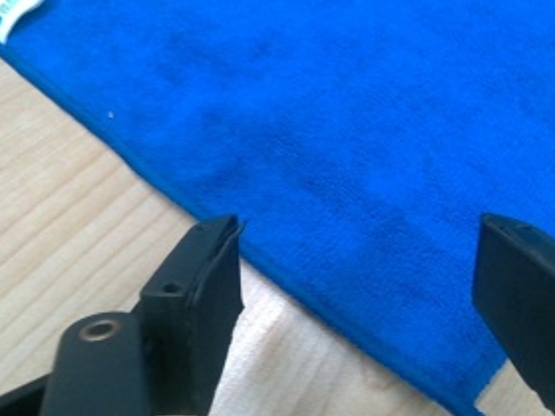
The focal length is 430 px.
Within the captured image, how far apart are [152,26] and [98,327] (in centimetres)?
17.7

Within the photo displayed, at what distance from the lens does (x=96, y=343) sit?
0.06 meters

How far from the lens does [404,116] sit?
170 mm

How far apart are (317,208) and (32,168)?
11.3 centimetres

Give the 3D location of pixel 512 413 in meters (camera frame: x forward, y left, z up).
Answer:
(0.118, -0.068, -0.060)

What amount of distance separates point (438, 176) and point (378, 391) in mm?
79

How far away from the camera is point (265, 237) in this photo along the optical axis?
151mm

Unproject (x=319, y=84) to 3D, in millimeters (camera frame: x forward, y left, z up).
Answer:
(182, -18, 52)

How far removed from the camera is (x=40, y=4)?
222 millimetres

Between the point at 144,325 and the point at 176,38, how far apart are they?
166 mm

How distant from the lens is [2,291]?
153 mm

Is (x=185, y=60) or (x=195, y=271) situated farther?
(x=185, y=60)

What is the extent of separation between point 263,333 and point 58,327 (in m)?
0.07

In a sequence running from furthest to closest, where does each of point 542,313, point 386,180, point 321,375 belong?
1. point 386,180
2. point 321,375
3. point 542,313

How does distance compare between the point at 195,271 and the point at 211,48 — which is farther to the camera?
the point at 211,48

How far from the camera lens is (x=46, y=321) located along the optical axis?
14.6 centimetres

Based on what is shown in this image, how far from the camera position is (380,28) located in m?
0.20

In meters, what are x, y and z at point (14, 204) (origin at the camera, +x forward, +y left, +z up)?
(0.170, 0.098, 0.001)

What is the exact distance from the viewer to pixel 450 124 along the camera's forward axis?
0.544 ft

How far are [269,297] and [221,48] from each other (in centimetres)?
11.7

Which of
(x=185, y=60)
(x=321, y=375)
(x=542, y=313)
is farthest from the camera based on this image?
(x=185, y=60)

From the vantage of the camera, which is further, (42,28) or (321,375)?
(42,28)

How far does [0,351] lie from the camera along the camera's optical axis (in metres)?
0.14
